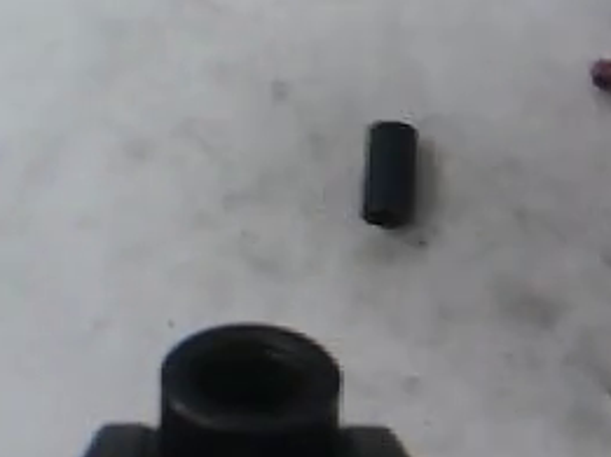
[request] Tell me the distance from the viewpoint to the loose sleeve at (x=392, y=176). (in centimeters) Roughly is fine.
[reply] 40 cm
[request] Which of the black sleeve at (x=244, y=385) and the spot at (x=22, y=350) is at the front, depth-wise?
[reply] the black sleeve at (x=244, y=385)
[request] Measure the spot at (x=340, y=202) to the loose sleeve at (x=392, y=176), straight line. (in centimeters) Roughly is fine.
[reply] 3 cm
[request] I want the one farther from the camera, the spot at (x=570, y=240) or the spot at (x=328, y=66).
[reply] the spot at (x=328, y=66)
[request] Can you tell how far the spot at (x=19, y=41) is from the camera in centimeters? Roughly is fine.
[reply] 51 cm
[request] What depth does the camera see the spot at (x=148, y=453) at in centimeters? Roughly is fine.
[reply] 11 cm
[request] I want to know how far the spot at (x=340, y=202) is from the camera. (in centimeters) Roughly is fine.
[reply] 42 cm
